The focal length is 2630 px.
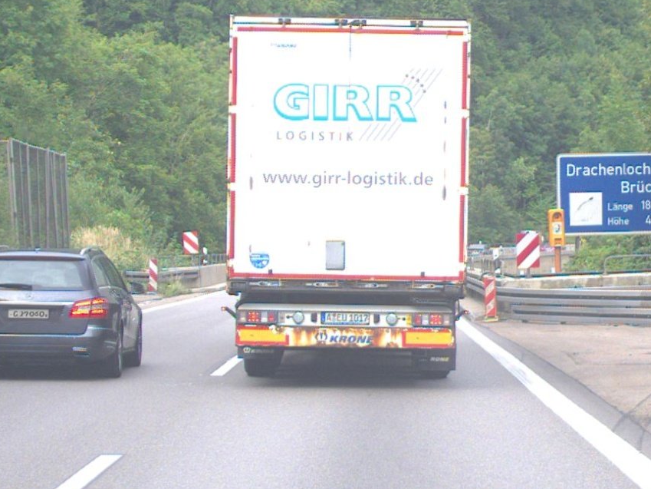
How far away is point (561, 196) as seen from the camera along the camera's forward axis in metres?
57.6

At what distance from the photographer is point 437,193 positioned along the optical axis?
88.3 ft

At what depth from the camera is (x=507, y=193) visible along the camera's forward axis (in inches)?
1066

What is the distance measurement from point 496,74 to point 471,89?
46 centimetres

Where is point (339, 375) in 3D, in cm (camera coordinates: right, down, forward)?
(16, 149, 3024)

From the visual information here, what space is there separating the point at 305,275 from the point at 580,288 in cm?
2735

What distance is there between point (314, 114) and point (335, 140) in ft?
1.11

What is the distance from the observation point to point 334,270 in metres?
27.2

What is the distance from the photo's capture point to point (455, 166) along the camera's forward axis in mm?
26935

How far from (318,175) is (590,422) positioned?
17.5 feet

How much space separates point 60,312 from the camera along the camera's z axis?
2825 cm

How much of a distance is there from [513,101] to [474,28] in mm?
841

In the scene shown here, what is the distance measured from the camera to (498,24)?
26860mm

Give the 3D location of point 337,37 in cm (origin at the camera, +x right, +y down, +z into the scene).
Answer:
(12, -211, 2697)

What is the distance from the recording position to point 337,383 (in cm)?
2848

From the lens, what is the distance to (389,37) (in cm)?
2694

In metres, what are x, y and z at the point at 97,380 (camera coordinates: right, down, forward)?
(-2.45, 1.45, 28.29)
